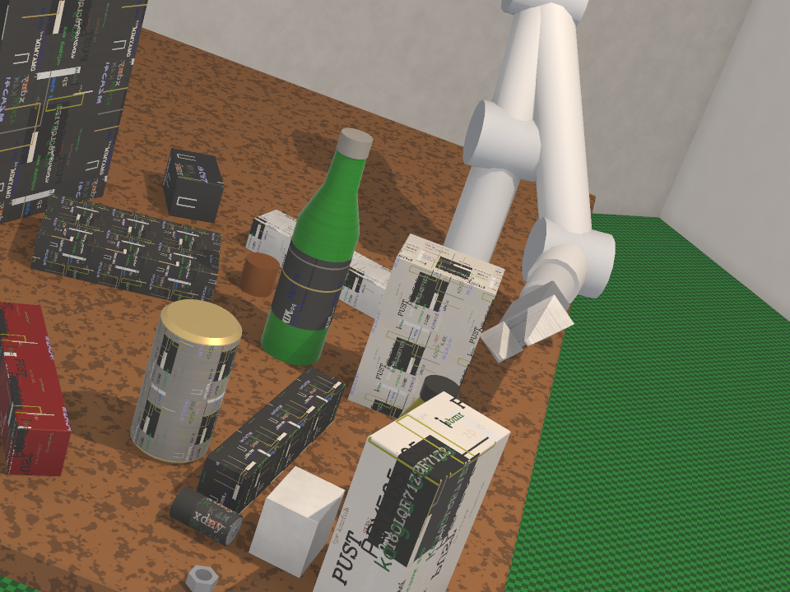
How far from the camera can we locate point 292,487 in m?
1.04

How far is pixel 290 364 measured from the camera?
51.50 inches

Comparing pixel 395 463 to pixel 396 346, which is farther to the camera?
pixel 396 346

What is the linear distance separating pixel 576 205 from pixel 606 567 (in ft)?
5.31

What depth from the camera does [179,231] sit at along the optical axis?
1.39 meters

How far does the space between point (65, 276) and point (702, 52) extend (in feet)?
11.91

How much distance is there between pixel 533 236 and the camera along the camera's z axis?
146.0 centimetres

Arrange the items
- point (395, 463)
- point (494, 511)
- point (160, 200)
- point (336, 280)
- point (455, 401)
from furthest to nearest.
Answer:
1. point (160, 200)
2. point (336, 280)
3. point (494, 511)
4. point (455, 401)
5. point (395, 463)

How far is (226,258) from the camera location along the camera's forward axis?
4.802 ft

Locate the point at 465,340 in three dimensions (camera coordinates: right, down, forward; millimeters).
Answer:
(64, 41, 1233)

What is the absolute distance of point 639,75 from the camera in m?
4.52

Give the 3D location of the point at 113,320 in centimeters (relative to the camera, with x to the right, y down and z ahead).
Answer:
(-26.5, 2.3, 128.1)

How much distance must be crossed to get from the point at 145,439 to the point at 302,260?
249 mm

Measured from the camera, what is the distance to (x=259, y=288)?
1.40 meters

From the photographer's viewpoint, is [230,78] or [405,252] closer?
[405,252]

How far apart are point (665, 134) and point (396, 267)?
3666 millimetres

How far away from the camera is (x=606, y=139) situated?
460.1cm
